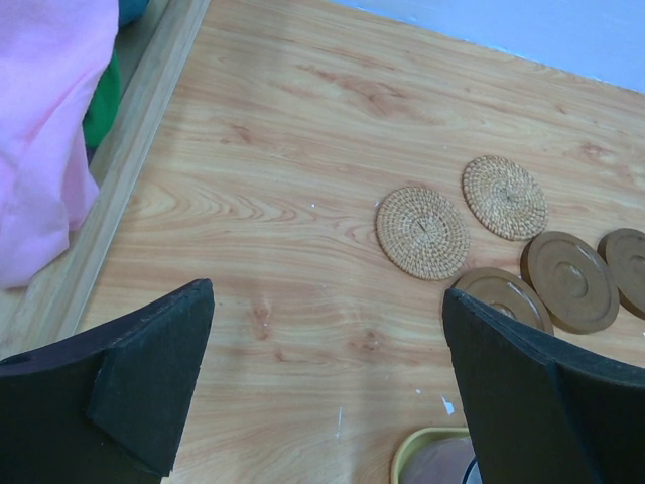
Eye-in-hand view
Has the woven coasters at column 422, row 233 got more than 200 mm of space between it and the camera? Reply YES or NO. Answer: YES
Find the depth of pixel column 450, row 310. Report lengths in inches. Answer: I'd estimate 5.5 in.
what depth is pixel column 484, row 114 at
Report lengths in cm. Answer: Pixel column 484, row 114 sits about 48.9 cm away.
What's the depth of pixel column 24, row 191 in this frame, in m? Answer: About 0.204 m from the camera.
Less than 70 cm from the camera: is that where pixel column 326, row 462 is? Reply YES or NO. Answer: YES
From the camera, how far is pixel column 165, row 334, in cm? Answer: It's about 10.8 cm away.
